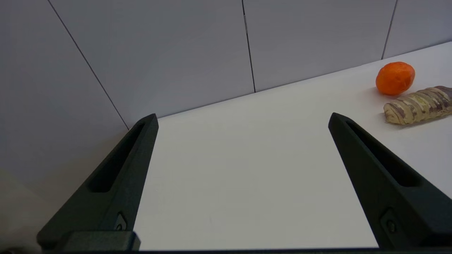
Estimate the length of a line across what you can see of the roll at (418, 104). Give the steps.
Actual size ≈ 6.6 cm
Edge pixels: (416, 91), (422, 121)
Apparent size = √((422 - 416)² + (121 - 91)²) = 31 px
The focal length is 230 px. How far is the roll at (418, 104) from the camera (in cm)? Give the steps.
Distance from the camera = focal length × actual size / apparent size = 230 × 6.6 / 31 = 49.0 cm
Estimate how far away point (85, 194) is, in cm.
7.2
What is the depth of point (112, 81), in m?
0.60
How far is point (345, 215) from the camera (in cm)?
36.5
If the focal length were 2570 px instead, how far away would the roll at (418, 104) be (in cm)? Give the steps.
Distance from the camera = focal length × actual size / apparent size = 2570 × 6.6 / 31 = 547.2 cm
